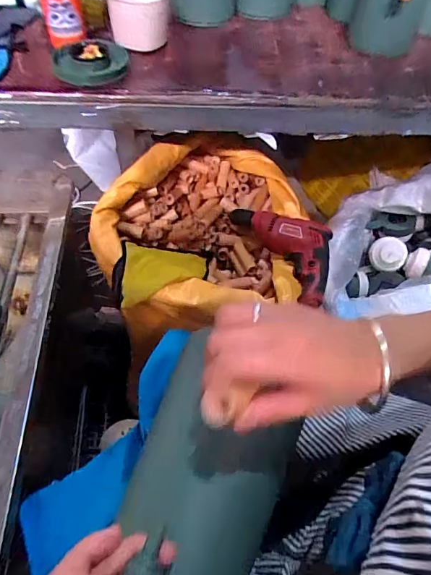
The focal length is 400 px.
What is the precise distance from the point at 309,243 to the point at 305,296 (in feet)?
0.355

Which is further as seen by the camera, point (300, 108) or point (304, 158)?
point (304, 158)

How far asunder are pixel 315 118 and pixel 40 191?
1.774 feet

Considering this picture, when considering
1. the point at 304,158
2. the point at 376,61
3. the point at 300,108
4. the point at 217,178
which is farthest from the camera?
the point at 304,158

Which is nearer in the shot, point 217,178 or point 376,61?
point 376,61

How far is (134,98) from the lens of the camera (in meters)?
0.693

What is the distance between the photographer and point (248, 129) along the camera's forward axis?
728 millimetres

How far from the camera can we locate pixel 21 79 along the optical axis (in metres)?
0.705

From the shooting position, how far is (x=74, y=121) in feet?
2.333

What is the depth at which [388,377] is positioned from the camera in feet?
0.911

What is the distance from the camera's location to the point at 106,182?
5.113ft

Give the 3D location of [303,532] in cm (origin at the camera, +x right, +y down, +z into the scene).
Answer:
(8.7, 24.3, 39.9)

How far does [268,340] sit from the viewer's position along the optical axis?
265mm

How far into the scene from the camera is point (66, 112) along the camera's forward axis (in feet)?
2.292

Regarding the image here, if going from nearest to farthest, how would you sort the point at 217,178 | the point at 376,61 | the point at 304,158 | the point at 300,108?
1. the point at 300,108
2. the point at 376,61
3. the point at 217,178
4. the point at 304,158

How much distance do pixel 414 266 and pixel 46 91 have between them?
0.732 meters

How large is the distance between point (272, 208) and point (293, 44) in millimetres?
379

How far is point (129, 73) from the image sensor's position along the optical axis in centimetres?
74.1

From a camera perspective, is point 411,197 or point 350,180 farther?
point 350,180

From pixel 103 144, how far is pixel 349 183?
866mm

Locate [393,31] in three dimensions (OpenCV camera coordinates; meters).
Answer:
(0.362, -0.519, 0.818)

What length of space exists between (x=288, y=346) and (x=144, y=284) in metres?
0.430

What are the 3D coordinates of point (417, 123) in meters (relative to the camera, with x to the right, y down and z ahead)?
(0.361, -0.293, 0.721)
